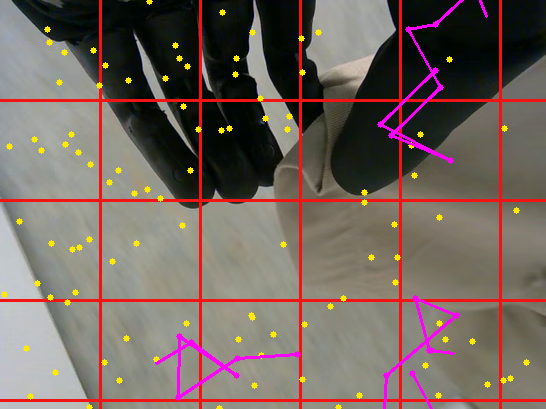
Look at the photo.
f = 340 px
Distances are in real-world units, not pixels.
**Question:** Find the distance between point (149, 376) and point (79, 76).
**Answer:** approx. 0.53 m

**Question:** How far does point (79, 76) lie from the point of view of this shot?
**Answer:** approx. 0.58 m

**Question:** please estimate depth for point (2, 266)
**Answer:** approx. 0.54 m

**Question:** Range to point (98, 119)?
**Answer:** approx. 0.58 m

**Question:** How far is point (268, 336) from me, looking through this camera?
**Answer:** approx. 0.56 m

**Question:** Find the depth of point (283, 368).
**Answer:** approx. 0.56 m

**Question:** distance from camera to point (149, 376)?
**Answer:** approx. 0.55 m

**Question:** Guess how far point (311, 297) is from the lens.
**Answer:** approx. 0.57 m

